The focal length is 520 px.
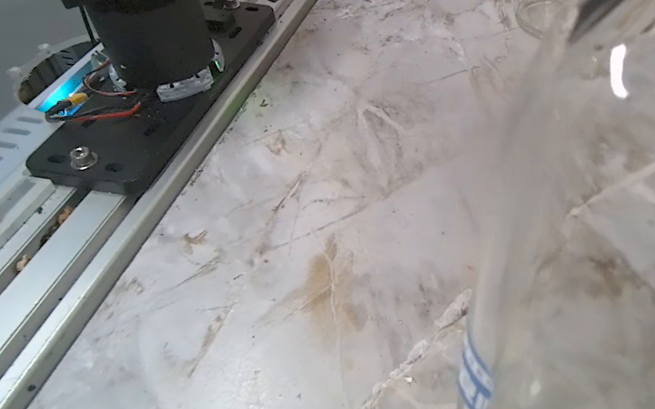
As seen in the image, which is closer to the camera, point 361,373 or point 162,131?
point 361,373

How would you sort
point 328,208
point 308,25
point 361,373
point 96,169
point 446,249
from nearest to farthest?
1. point 361,373
2. point 446,249
3. point 328,208
4. point 96,169
5. point 308,25

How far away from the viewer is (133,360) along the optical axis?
0.901 ft

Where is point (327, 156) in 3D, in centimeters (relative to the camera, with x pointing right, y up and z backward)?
(0.3, 2.9, -34.6)

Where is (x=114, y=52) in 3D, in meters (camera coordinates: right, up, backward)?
(-0.124, 0.089, -0.372)

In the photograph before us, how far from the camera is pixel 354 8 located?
46.9 centimetres

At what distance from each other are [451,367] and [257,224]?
0.137 meters

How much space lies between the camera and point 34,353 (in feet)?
0.941

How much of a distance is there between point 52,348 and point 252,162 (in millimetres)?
132

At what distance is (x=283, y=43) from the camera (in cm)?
45.0

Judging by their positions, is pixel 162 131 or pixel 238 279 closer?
pixel 238 279

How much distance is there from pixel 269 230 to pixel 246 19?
20.3 cm

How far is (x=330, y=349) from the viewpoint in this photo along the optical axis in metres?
0.258

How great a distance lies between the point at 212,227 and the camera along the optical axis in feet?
1.053

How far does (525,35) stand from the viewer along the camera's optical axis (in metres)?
0.415

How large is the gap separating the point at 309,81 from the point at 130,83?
4.41 inches

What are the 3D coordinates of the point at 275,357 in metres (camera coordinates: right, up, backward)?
(-0.020, -0.066, -0.261)

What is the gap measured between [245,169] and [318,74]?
0.102 m

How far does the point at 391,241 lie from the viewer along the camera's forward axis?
29.3 cm

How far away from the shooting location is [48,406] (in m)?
0.267

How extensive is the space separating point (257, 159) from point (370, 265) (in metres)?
0.110

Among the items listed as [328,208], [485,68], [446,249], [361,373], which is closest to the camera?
[361,373]

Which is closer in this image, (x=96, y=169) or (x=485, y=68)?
(x=96, y=169)
